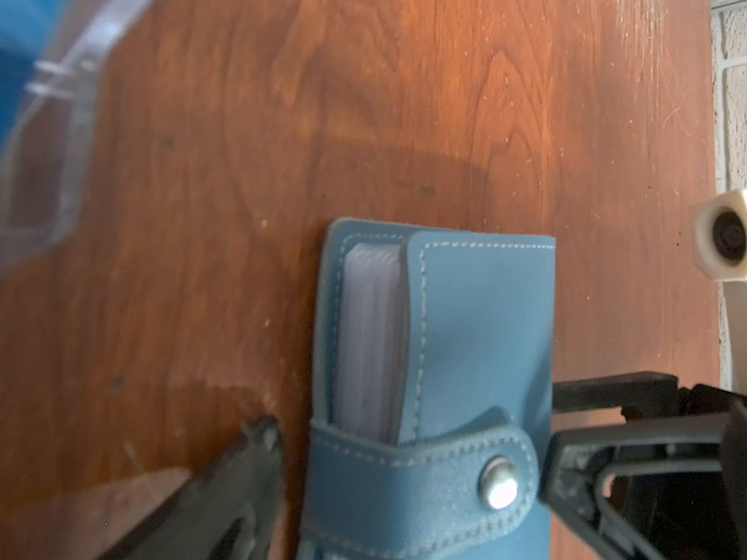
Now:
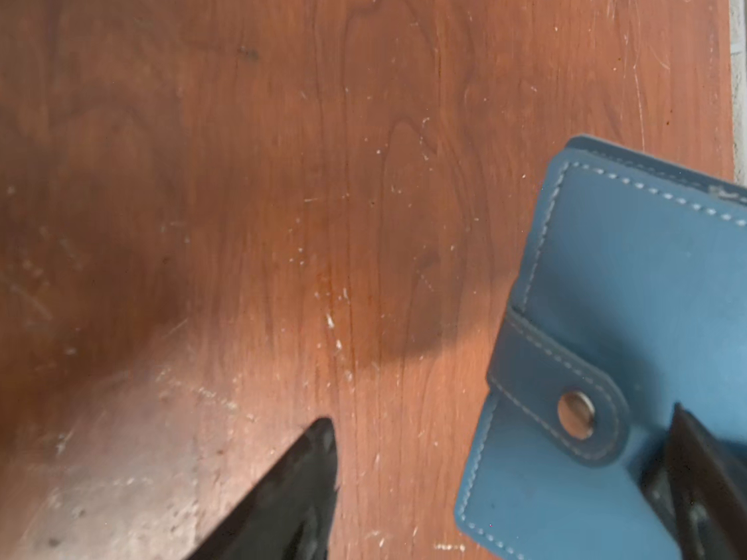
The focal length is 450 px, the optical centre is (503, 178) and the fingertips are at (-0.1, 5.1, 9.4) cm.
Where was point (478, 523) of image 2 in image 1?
out of view
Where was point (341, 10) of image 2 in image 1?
[486, 150]
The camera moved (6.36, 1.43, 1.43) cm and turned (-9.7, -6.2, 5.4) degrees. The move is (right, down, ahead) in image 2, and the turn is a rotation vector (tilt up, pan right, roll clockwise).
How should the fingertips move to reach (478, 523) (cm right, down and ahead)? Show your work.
Same point in image 1: out of view, so can't triangulate
Depth by eye ≈ 12.0 cm
Right of the camera ≈ -0.7 cm
Down from the camera ≈ 8.6 cm
Offset = (right, down, depth) - fingertips = (-0.7, 8.6, 12.0) - (-0.1, 5.1, 9.4) = (-0.6, 3.5, 2.6) cm
Between the fingers? no
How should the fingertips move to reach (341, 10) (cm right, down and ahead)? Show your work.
Same point in image 1: (486, 150)
Lens distortion: small
Without the rotation = (486, 150) rotated by (9.7, 6.2, -5.4) degrees = (529, 71)
Parallax in x = 529 - 341 = 188 px
Pixels from centre = 529 - 503 = 26 px
Depth = (focal length · move right - pixels from centre · move ahead) / parallax = (450 · 6.36 - 26 · 1.43) / 188 = (2862 - 37.18) / 188 = 2824.82 / 188 = 15.0 cm
Right of the camera ≈ -5.4 cm
Down from the camera ≈ -5.2 cm
Offset = (right, down, depth) - fingertips = (-5.4, -5.2, 15.0) - (-0.1, 5.1, 9.4) = (-5.3, -10.3, 5.6) cm
Between the fingers? no
